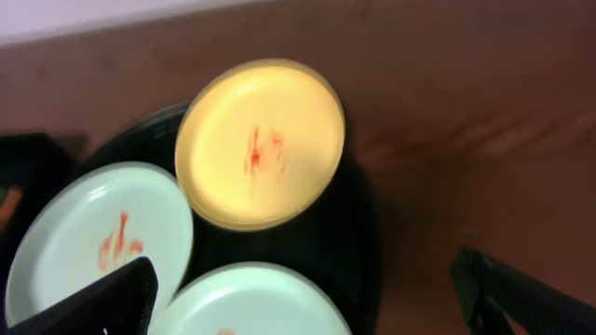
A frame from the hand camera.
Point (401, 295) — depth (mm)? 250 millimetres
Point (434, 287) — depth (mm)? 250 millimetres
Point (77, 93) — depth (mm)? 446 millimetres
Point (501, 250) — depth (mm)? 256 millimetres
Point (249, 107) — depth (mm)? 340 millimetres
Point (148, 131) — depth (mm)? 369 millimetres
